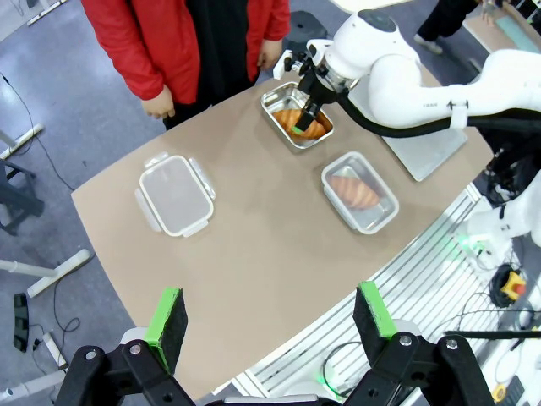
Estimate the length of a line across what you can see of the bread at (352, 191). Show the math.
Actual size: about 11.3 cm
Edges: (337, 176), (369, 207)
Size in the image = sqrt((369 - 337)^2 + (207 - 176)^2) = 45 px
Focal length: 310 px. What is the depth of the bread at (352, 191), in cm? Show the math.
Depth = focal length * actual size / size in the image = 310 * 11.3 / 45 = 77.8 cm
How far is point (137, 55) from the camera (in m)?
0.572
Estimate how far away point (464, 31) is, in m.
2.357
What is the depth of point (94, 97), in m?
1.718
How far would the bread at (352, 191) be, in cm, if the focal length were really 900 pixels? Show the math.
Depth = focal length * actual size / size in the image = 900 * 11.3 / 45 = 226.0 cm
